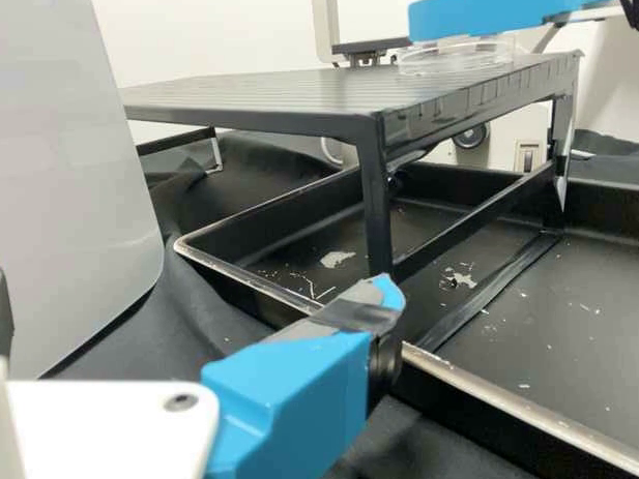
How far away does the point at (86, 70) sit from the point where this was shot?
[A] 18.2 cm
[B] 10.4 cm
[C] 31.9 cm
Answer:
[C] 31.9 cm
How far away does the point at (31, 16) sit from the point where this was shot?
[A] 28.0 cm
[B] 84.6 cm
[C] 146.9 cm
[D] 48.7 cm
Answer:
[A] 28.0 cm
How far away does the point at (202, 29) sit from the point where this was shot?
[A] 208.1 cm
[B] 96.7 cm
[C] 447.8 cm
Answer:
[B] 96.7 cm
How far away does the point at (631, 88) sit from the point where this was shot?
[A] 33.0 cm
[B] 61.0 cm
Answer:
[B] 61.0 cm
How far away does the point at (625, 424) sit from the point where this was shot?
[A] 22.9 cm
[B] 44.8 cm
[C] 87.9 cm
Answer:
[A] 22.9 cm
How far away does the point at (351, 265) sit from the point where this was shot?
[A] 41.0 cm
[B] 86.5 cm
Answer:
[A] 41.0 cm
